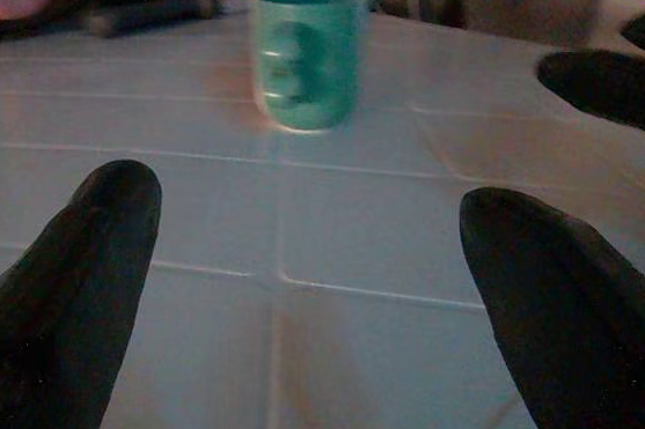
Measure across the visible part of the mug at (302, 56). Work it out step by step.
True size: about 7.1 cm
Edges: (254, 51), (360, 63)
Apparent size = sqrt((360 - 254)^2 + (63 - 51)^2) = 107 px
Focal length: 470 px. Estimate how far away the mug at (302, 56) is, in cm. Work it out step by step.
Depth = focal length * true size / apparent size = 470 * 7.1 / 107 = 31.2 cm
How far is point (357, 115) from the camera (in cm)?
36.0
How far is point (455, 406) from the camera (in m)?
0.148
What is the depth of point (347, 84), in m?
0.321
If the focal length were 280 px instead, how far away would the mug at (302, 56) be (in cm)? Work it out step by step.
Depth = focal length * true size / apparent size = 280 * 7.1 / 107 = 18.6 cm
